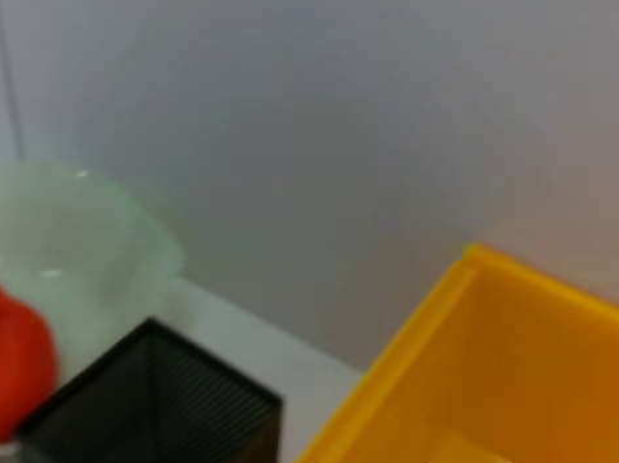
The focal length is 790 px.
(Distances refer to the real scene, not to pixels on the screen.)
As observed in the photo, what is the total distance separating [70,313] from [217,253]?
94 millimetres

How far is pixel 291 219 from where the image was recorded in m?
0.419

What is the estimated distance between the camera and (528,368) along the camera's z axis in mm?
377

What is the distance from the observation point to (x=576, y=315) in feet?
1.148

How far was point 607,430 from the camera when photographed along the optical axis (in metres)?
0.370

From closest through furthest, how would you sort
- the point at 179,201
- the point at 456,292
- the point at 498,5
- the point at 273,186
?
1. the point at 498,5
2. the point at 456,292
3. the point at 273,186
4. the point at 179,201

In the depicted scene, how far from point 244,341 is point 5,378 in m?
0.137

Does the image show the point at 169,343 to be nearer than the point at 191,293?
Yes

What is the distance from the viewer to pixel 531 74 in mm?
309

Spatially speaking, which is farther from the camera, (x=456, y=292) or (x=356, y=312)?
(x=356, y=312)

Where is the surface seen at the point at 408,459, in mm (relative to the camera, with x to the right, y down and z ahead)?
(47, 108, 376)

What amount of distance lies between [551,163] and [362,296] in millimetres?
135

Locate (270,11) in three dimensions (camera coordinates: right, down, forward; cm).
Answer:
(-1.7, -9.8, 35.5)

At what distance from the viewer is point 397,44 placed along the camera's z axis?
1.086 ft

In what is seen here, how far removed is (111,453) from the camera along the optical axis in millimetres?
346

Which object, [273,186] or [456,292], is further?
[273,186]

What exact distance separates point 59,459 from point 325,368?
181 millimetres

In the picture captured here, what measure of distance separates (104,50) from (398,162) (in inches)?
7.08

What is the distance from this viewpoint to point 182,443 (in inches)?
14.27

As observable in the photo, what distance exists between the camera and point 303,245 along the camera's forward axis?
425 millimetres

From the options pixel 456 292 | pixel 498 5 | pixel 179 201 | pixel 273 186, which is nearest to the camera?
pixel 498 5

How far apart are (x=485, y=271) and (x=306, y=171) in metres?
0.100

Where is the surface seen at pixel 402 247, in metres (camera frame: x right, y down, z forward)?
(0.045, 0.008, 0.389)
